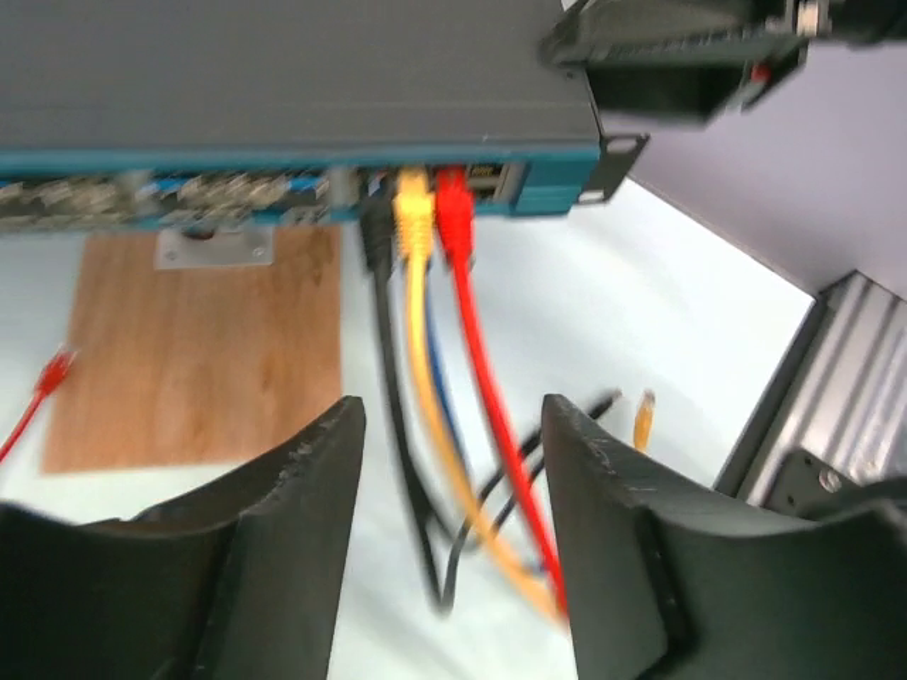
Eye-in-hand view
**Question:** For a narrow frame that holds only half the photo, right or left, which half should go in so the loose yellow plug @ column 645, row 417 is excluded? Return JSON.
**Answer:** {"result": "left"}

**Question:** Turn this picture through a half turn: is the board @ column 199, row 354 then on the right or left of it? Return JSON.
**Answer:** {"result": "right"}

**Question:** If the camera wanted to lean toward the board @ column 199, row 354, which way would it lean, left or right? Return JSON.
**Answer:** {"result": "left"}

**Question:** Which direction, left or right, would the loose red plug @ column 54, row 371 need to go to end up on the other side of the loose yellow plug @ column 645, row 417 as seen by the camera? Return JSON.
**Answer:** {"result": "right"}

**Question:** To shift the view from the loose red plug @ column 54, row 371 toward the black plug @ column 374, row 234, should the camera pan left or right? Return JSON.
**Answer:** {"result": "right"}

**Question:** Counting pixel rows from the top of the image, which of the loose yellow plug @ column 645, row 417 or the black plug @ column 374, row 234 has the higher row index? Return JSON.
**Answer:** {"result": "the loose yellow plug"}

